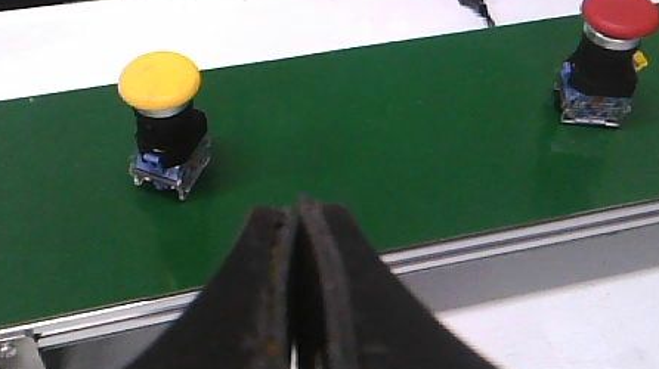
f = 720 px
What's the camera's distance to the yellow cap at x=161, y=81, in centimeters?
33.6 centimeters
gripper aperture needed for the yellow cap at x=161, y=81, in centimeters?
3.7 centimeters
